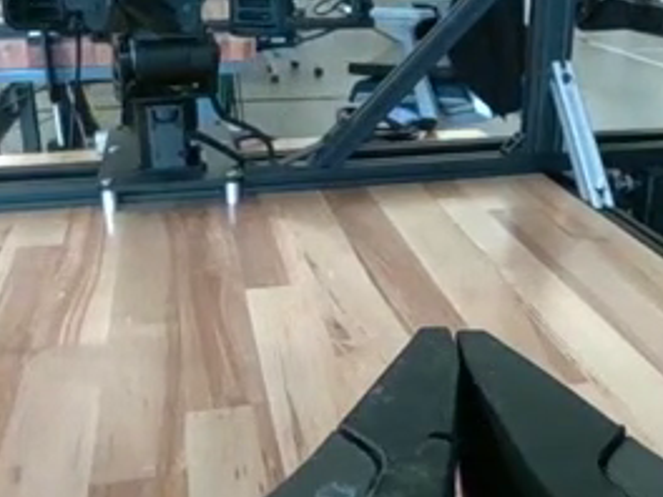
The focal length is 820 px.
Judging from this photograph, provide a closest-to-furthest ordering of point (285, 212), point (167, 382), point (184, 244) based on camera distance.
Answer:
point (167, 382) → point (184, 244) → point (285, 212)

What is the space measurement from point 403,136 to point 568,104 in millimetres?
202

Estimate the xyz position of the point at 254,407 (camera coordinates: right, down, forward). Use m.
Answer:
(-0.040, 0.085, 0.439)

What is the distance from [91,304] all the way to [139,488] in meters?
0.205

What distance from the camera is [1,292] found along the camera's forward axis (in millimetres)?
578

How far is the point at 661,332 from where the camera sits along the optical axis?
50.1 cm

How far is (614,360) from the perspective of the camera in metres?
0.473

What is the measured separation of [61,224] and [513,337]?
399mm

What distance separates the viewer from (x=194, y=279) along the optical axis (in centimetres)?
59.0

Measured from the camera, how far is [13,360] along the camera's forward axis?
492mm

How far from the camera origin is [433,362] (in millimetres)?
92

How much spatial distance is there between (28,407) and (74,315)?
0.355 ft

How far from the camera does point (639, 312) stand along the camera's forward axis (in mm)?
528

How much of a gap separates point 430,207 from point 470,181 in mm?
89

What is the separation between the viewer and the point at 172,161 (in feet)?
2.439

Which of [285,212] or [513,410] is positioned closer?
[513,410]

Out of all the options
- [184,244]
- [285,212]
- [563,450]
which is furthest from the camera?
[285,212]

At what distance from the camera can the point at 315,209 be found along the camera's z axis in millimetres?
729

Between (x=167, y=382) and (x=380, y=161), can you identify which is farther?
(x=380, y=161)

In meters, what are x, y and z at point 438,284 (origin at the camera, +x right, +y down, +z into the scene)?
(0.077, 0.026, 0.576)

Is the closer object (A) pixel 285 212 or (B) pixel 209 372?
(B) pixel 209 372

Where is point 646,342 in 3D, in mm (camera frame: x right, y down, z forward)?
(195, 58, 492)

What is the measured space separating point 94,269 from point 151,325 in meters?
0.108
